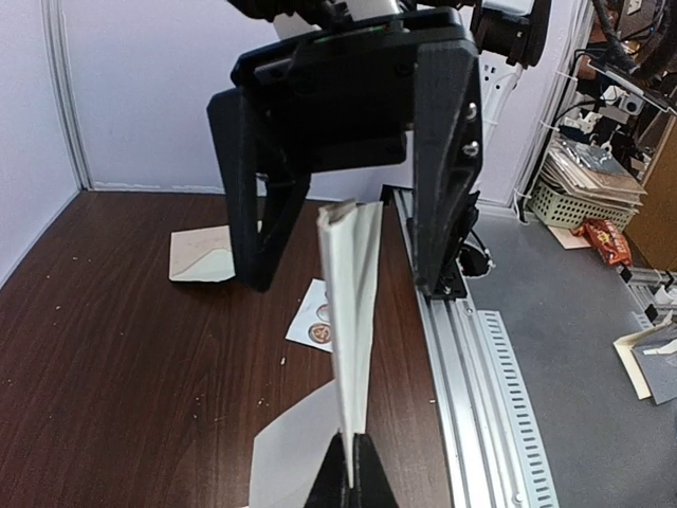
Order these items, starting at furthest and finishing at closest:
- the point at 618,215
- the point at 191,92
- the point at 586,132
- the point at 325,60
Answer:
1. the point at 586,132
2. the point at 618,215
3. the point at 191,92
4. the point at 325,60

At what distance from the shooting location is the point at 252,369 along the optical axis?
1.306 ft

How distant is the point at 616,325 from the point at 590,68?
0.481m

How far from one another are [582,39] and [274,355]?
758 mm

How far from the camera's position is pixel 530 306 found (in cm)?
52.4

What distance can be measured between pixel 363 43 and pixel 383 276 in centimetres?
44.5

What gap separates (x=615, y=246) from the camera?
63.5 centimetres

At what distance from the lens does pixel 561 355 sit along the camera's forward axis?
455 mm

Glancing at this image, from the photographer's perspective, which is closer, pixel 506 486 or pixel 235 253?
pixel 235 253

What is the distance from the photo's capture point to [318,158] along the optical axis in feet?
0.555

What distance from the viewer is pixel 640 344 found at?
0.461 meters

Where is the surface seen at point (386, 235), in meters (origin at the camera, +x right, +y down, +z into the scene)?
(0.068, -0.052, 0.624)

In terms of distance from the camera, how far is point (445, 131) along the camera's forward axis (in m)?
0.099

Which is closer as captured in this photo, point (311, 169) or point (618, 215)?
point (311, 169)

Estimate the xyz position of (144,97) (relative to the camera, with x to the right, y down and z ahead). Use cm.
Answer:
(-40.6, -33.3, 57.8)

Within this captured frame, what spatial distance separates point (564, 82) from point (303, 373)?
0.692m

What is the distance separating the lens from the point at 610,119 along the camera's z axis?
1.995ft
